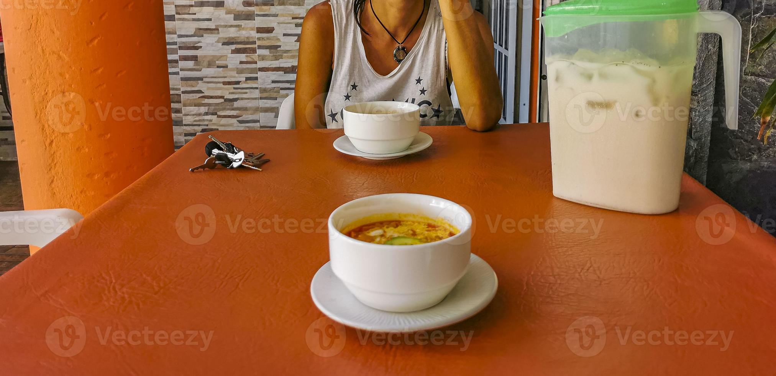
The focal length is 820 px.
### check: width of the white liquid in pitcher < 7 centimeters? Answer yes or no.
no

### Determine whether the white bowl of soup at x=399, y=249 is narrower than 23 centimeters. Answer yes or no.
yes

### Camera distance of the pitcher handle? A rough figure will do. Reply in plain English.
Approximately 87 centimeters.

### What would the pitcher handle measure tip to tip? A rough figure will do. Reply in plain English.
About 13 centimeters.

### Longest visible extent of the white saucer at x=402, y=322? A rough figure will do. Reply in plain English.
Around 15 centimeters long.

